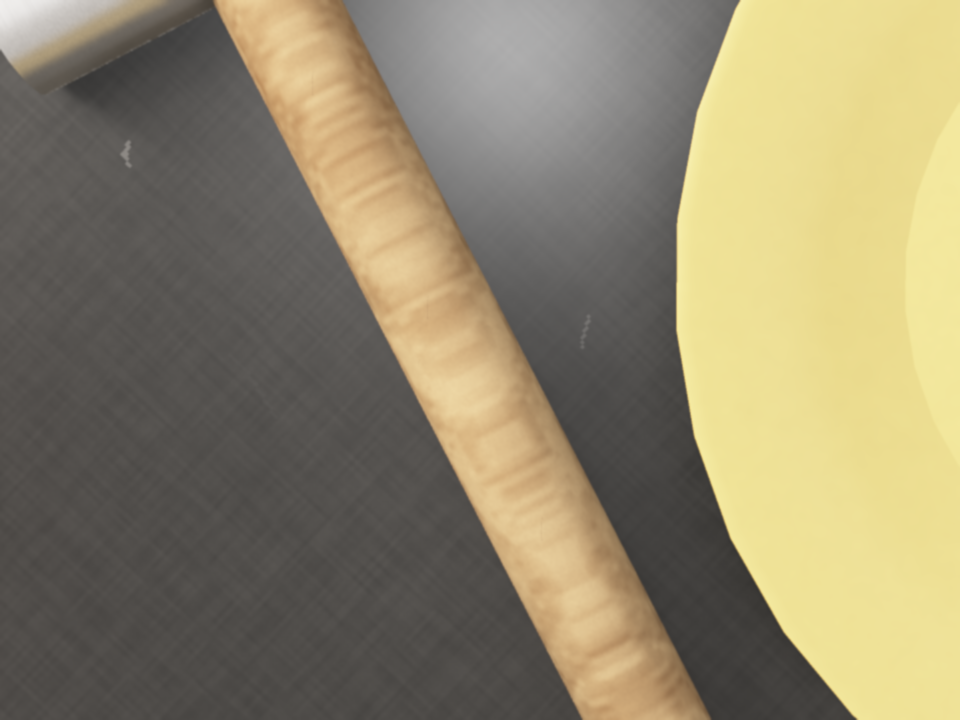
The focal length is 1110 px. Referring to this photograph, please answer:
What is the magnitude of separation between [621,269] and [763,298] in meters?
0.034

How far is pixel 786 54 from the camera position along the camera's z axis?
23.5 cm

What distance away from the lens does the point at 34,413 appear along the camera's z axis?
25.5 centimetres

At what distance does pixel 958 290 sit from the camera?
0.823 feet

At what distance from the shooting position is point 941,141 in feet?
0.821

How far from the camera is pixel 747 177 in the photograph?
0.773ft

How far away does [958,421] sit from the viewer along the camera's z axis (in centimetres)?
25.1

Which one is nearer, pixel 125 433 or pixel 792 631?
pixel 792 631

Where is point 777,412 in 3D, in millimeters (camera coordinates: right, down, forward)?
(64, 11, 239)

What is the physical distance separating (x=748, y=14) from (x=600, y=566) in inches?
4.68

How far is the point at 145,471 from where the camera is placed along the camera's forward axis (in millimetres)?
256

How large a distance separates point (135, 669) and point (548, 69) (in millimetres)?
167

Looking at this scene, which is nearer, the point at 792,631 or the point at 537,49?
the point at 792,631

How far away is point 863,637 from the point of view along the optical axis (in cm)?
23.7

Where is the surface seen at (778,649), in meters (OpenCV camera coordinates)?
(0.069, 0.067, 0.256)

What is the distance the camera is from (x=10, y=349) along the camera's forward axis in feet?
0.837

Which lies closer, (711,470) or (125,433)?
(711,470)

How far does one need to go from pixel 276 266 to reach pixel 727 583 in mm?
127

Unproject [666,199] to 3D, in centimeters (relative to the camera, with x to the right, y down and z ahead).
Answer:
(4.3, -3.7, 25.5)

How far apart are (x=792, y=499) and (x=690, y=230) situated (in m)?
0.062

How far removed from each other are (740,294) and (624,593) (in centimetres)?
6.8
